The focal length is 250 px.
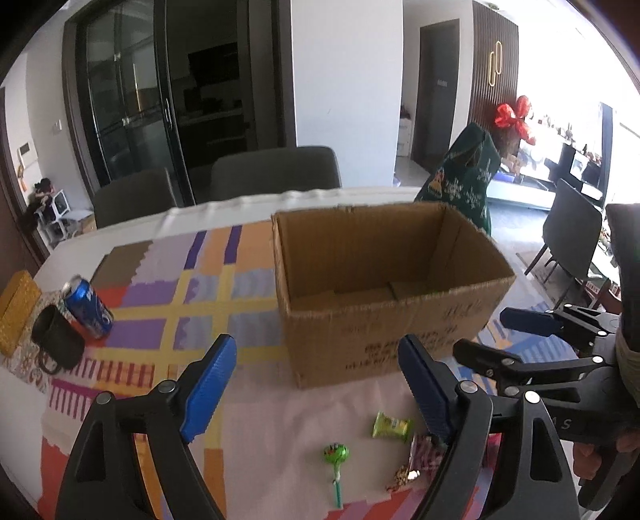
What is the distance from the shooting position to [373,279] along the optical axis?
0.359 metres

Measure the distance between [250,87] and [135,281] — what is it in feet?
4.448

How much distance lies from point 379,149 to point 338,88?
0.441 meters

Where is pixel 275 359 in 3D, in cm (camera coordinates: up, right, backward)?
(-11.1, -5.4, -29.7)

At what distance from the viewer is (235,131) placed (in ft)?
8.839

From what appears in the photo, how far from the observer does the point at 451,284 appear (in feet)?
1.015

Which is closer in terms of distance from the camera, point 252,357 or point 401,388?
point 401,388

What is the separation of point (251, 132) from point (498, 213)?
2.440m

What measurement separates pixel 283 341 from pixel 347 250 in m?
0.146

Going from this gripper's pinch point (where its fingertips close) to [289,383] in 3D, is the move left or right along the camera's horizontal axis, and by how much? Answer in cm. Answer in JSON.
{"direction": "left", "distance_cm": 3.3}

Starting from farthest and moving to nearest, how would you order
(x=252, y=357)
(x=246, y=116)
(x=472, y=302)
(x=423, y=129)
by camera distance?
(x=423, y=129), (x=246, y=116), (x=252, y=357), (x=472, y=302)

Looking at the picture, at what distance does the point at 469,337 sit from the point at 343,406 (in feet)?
0.561

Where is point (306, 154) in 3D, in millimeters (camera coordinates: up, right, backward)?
(331, -31, -637)

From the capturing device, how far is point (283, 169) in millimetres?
642

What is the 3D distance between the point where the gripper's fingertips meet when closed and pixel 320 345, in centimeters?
6.6

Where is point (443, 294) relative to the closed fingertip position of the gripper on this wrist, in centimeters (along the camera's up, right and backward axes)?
(1.7, 9.8, -4.3)

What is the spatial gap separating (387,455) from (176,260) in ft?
1.616

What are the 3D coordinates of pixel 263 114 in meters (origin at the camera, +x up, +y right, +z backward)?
(0.953, -0.327, -1.239)

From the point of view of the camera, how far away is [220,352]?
10.0 cm

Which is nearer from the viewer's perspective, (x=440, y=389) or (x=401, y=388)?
(x=440, y=389)

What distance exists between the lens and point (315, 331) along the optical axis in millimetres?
177

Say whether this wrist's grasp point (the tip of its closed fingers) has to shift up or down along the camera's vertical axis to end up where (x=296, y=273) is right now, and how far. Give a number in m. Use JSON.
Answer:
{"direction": "up", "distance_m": 0.034}

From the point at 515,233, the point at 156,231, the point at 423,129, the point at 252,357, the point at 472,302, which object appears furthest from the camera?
the point at 423,129

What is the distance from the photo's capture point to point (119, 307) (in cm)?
35.3

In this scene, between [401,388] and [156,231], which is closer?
[401,388]

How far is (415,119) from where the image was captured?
9.096 ft

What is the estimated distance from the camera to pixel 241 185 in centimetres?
63.7
